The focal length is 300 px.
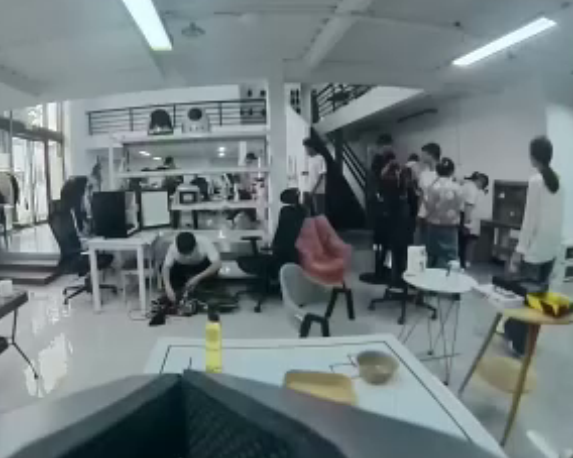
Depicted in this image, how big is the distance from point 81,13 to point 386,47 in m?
3.326

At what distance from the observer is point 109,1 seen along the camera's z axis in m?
1.852

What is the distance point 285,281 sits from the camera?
1.809 metres

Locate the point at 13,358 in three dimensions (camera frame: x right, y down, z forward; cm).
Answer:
(-201.9, 106.0, 161.6)

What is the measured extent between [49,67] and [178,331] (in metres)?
3.551

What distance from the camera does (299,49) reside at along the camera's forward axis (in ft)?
11.569

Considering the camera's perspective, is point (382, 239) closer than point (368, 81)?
Yes

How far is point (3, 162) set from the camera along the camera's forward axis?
13.319ft

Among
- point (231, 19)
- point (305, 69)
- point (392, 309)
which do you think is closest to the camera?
point (231, 19)

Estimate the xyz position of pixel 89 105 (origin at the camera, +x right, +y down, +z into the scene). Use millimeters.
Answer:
(-3705, -2503, 4860)

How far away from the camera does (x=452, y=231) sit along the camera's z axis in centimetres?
333.7

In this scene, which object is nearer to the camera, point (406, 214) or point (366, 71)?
point (406, 214)

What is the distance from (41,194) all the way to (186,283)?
170.94 inches

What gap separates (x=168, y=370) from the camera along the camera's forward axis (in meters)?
0.761

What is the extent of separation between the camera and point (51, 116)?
179.75 inches

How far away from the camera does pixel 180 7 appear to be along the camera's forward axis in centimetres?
223.7

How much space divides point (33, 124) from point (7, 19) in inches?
145.39

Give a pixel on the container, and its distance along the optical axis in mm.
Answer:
(321, 386), 765 mm
